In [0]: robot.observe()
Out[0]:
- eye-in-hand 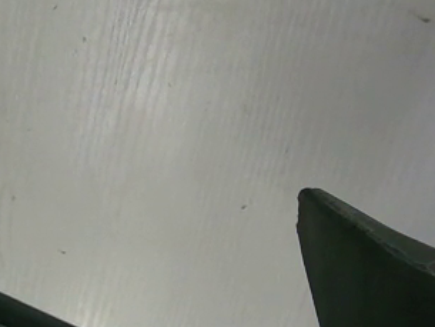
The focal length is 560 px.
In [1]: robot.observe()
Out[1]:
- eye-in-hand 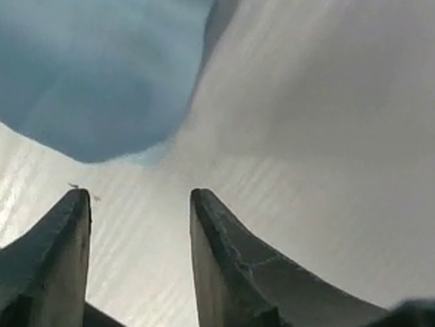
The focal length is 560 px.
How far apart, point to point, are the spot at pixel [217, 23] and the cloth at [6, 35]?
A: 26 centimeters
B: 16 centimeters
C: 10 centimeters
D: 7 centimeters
D

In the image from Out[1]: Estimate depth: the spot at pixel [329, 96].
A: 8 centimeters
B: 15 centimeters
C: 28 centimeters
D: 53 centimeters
B

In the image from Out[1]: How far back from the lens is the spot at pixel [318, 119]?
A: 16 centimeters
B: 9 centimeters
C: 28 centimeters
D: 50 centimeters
A

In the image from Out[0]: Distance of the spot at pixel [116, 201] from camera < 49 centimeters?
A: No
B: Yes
B

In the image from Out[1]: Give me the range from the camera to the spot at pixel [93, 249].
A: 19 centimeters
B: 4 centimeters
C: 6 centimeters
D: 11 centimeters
A

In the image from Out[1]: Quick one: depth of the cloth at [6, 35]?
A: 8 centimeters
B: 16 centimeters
B

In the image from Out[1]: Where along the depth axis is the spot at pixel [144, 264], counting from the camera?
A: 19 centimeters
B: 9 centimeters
A

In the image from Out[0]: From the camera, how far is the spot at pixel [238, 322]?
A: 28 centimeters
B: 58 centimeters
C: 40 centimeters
A

